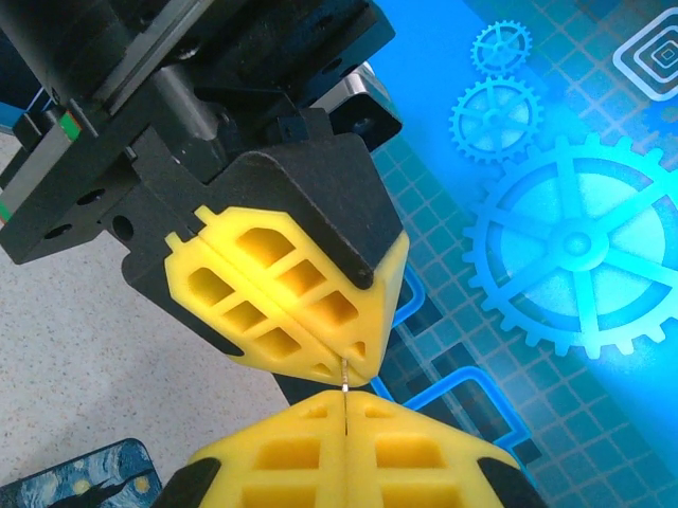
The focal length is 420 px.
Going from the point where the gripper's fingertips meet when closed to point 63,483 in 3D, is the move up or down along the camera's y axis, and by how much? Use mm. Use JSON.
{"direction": "down", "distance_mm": 127}

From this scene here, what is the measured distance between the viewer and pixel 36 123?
0.089 meters

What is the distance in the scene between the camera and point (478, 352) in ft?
1.893

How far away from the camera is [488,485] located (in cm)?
5.7

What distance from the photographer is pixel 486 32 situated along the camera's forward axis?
60.0cm

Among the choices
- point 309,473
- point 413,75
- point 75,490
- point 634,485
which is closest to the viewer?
point 309,473

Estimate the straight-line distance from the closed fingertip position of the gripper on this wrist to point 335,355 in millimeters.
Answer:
18

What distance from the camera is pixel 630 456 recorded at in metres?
0.500

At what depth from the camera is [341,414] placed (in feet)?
0.257

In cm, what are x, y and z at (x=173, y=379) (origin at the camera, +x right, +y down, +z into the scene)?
(-21.4, 15.5, 52.8)

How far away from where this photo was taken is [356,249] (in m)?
0.087

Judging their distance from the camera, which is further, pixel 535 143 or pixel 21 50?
pixel 535 143

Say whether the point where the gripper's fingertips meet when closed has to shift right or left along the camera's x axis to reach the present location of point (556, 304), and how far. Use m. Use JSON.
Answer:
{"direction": "right", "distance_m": 0.284}

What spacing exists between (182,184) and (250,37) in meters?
0.037

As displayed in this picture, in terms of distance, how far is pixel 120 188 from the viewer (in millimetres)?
95

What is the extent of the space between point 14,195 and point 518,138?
600 millimetres

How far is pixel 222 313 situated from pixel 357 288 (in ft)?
0.114

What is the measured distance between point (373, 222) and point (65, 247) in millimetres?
81

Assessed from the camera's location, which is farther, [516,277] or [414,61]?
[414,61]

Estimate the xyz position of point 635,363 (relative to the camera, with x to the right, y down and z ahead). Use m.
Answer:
(0.362, 0.130, 0.505)

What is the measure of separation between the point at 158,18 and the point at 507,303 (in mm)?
568

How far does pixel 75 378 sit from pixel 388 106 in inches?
17.20

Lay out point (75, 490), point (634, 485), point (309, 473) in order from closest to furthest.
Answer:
point (309, 473), point (75, 490), point (634, 485)

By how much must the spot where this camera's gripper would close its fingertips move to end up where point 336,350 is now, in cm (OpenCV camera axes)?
(-0.2, -1.1, 1.3)

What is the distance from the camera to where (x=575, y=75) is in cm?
55.1

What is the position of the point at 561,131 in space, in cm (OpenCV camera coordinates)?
(29.8, -17.1, 55.4)

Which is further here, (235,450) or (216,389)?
(216,389)
